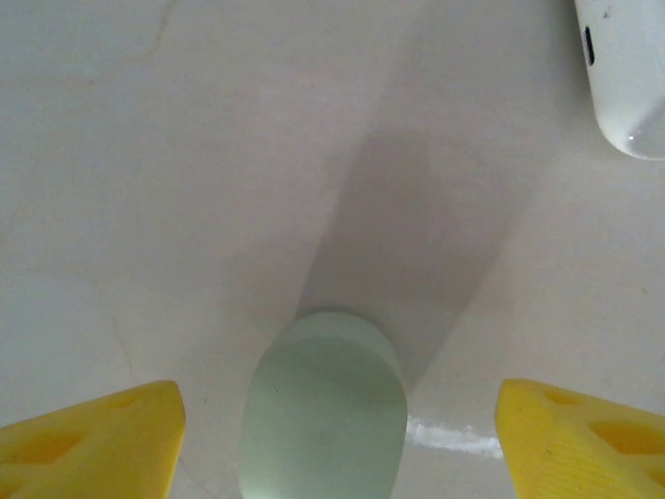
* **more distant of pixel (109, 330) / the pale green charging case at (324, 411):** pixel (109, 330)
* **depth offset pixel (360, 231) relative to pixel (99, 465) (inches):** 2
* **measured depth of pixel (355, 145) (inches):** 4
* **sensor-to-pixel (10, 256) distance (inches):** 5
* **spatial distance pixel (99, 465) to pixel (355, 145) (inches):** 3
* **the pale green charging case at (324, 411) to pixel (360, 231) straight line (inches):** 2
* **estimated depth of pixel (529, 317) (inches):** 4
